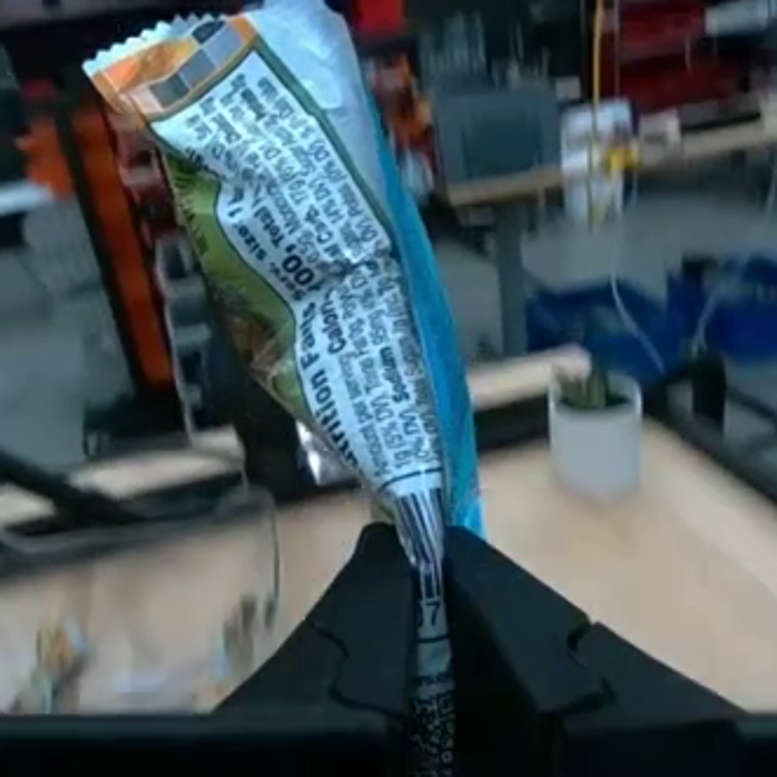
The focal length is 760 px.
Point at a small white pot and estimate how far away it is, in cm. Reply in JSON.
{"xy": [595, 435], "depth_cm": 61.6}
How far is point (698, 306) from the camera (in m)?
2.736
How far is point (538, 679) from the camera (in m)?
0.064
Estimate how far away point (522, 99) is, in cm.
215.6
